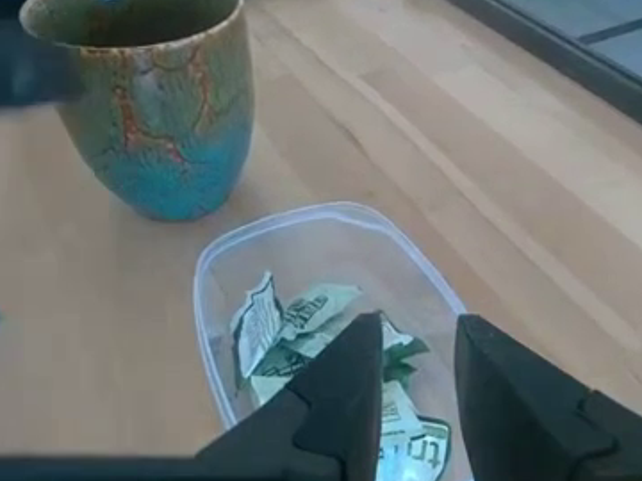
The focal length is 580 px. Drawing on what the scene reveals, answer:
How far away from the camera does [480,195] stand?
0.347m

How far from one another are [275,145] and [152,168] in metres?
0.119

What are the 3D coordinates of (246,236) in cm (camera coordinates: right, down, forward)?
(-3.3, -0.2, 26.3)

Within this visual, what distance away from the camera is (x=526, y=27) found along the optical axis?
0.487m

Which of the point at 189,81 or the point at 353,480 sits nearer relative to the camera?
the point at 353,480

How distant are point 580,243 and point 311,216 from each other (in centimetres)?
15.8

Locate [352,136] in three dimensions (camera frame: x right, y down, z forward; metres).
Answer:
(0.022, -0.071, 0.395)

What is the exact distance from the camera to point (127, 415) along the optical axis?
24.9 cm

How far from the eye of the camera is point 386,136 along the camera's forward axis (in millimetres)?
395

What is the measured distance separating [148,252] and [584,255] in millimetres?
238

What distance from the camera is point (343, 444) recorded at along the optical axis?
0.198 ft

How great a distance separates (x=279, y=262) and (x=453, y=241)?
10.2 centimetres

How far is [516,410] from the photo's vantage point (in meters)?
0.074

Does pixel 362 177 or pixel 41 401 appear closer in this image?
pixel 41 401

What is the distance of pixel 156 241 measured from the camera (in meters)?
0.325

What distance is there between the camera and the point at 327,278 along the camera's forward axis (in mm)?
291

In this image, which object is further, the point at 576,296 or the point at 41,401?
the point at 576,296

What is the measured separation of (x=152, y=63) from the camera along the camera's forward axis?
24.7 centimetres

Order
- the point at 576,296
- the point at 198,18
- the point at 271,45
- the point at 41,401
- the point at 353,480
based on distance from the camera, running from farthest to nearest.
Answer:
the point at 271,45 → the point at 198,18 → the point at 576,296 → the point at 41,401 → the point at 353,480

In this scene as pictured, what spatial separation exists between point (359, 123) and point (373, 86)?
53mm

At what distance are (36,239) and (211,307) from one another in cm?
14.1

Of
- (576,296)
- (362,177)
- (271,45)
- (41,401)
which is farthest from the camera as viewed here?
(271,45)

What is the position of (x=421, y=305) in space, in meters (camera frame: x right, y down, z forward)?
(0.049, 0.031, 0.274)
